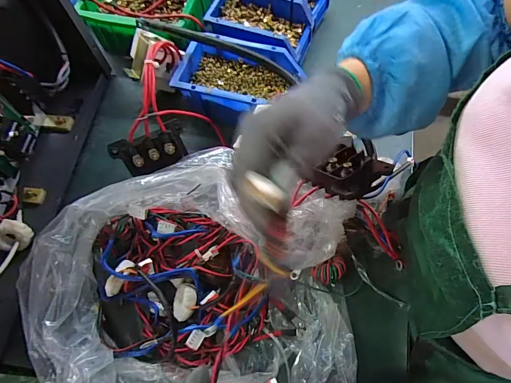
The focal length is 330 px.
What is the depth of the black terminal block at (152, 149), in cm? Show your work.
Edges: (109, 155), (180, 130)
Actual size ≈ 10.3 cm
Size in the image = √((180 − 109)² + (155 − 130)²) = 75 px
Distance from the camera = focal length × actual size ÷ size in the image = 330 × 10.3 ÷ 75 = 45.3 cm
